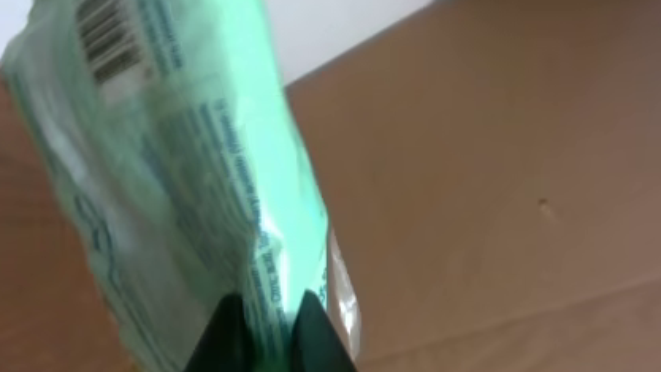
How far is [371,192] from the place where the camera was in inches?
28.79

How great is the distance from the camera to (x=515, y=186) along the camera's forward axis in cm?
65.9

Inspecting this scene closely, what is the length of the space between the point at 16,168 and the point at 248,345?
1.470 ft

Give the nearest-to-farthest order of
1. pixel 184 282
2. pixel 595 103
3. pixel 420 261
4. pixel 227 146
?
1. pixel 227 146
2. pixel 184 282
3. pixel 595 103
4. pixel 420 261

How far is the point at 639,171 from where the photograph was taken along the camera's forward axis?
607 millimetres

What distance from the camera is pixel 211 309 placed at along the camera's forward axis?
0.097m

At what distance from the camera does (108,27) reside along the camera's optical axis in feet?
0.267

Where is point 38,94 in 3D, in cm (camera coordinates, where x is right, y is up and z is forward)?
(-6.0, 1.9, 9.9)

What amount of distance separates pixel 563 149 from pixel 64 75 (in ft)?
2.079

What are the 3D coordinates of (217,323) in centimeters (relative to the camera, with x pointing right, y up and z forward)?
(-1.8, -2.1, 7.9)

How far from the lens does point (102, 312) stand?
0.457 m

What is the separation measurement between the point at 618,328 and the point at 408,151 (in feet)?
1.014

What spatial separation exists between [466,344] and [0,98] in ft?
1.984

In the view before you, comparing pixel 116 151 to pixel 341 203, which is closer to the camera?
pixel 116 151

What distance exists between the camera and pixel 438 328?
69.9 cm

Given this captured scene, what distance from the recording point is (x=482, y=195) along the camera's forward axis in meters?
0.675

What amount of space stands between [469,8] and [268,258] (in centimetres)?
67.2

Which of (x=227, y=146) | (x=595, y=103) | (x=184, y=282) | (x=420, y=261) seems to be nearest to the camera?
(x=227, y=146)

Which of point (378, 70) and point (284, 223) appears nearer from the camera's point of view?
point (284, 223)

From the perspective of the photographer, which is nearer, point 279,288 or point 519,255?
point 279,288

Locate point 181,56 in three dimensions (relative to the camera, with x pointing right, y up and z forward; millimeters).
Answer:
(-23, 20, 76)

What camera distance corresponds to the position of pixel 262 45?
0.079 m

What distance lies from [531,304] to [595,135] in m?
0.212
